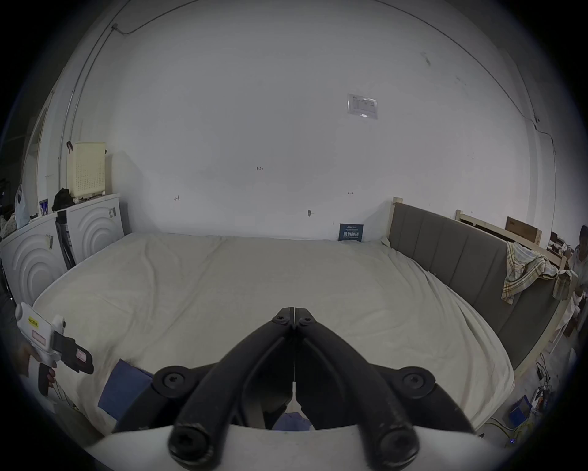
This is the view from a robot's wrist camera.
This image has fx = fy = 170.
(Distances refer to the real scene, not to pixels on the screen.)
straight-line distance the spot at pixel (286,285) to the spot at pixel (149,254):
769 mm.
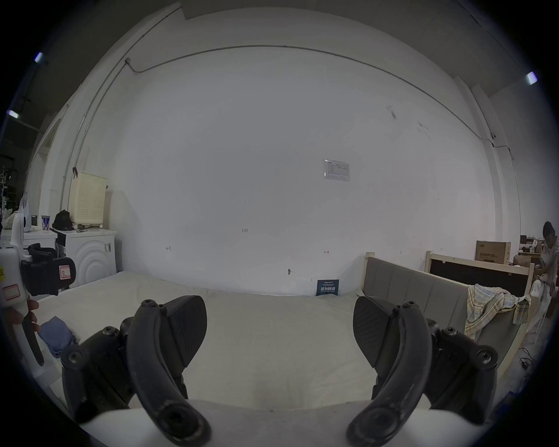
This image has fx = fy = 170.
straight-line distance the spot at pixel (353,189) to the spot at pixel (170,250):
1554 mm.
